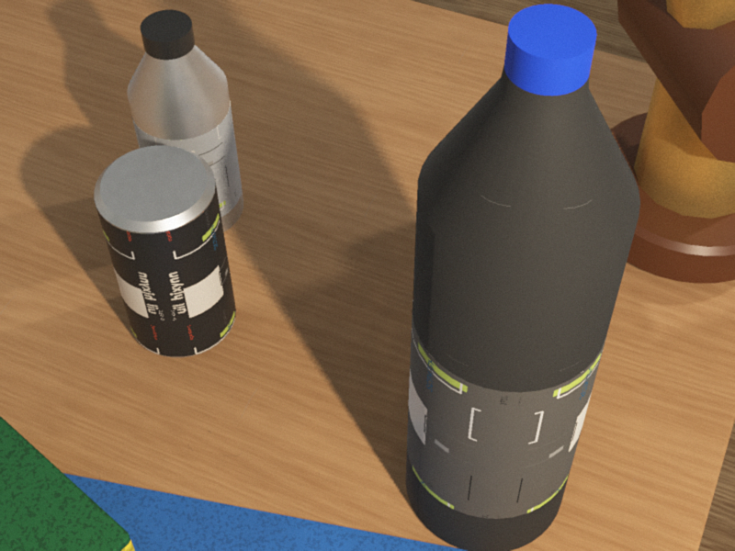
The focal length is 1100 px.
Straight-line distance, the bottle at (514, 289) to the can at (167, 249): 24.1 cm.
Straight-line distance, pixel (294, 318) to pixel (613, 245): 31.2 cm.
Straight-line distance, pixel (112, 175) to pixel (398, 414): 21.3 cm.
